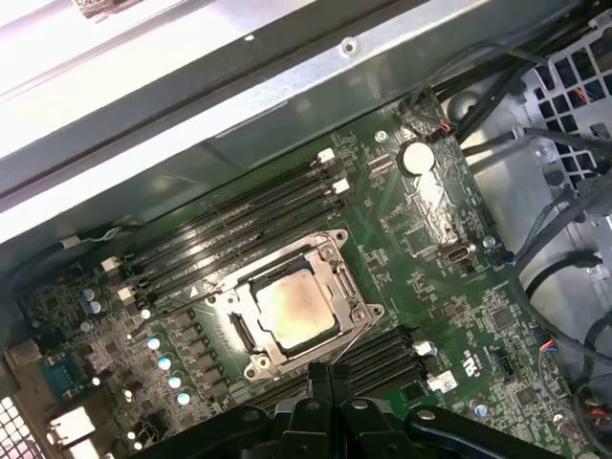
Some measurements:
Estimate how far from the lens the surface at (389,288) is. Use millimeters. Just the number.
252
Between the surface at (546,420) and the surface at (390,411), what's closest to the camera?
surface at (390,411)
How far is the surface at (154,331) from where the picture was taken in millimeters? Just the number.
249
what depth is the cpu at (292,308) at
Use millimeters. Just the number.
243
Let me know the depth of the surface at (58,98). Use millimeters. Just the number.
262
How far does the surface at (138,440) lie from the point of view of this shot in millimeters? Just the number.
244
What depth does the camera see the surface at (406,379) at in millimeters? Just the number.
249
